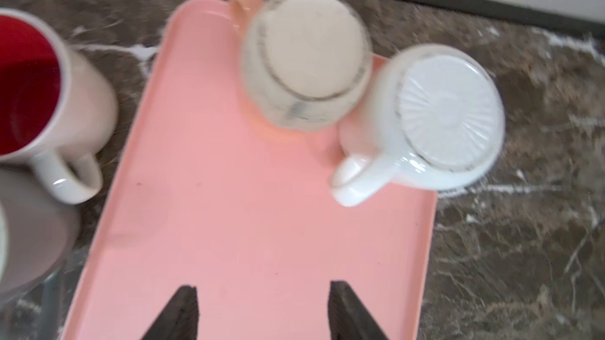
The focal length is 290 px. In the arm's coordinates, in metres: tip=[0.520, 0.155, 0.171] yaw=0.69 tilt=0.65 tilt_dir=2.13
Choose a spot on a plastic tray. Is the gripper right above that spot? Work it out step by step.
Plastic tray: pixel (231, 227)
Where the gripper would land: (243, 233)
Error right in the picture ~ -0.010 m
Error up in the picture ~ 0.005 m
Picture right, in the arm's axes = (cos(yaw), sin(yaw)) = (cos(0.69), sin(0.69)) = (0.771, 0.637)
Picture up, in the arm's axes = (-sin(yaw), cos(yaw)) = (-0.637, 0.771)
Move = error right * picture right + error up * picture up = -0.010 * (0.771, 0.637) + 0.005 * (-0.637, 0.771) = (-0.011, -0.003) m
Target = tip + move = (0.520, 0.155) + (-0.011, -0.003) = (0.509, 0.152) m
Length of the move = sqrt((-0.011)**2 + (-0.003)**2) = 0.011 m
Lined up (within 0.02 m)? 0.011 < 0.02, so yes
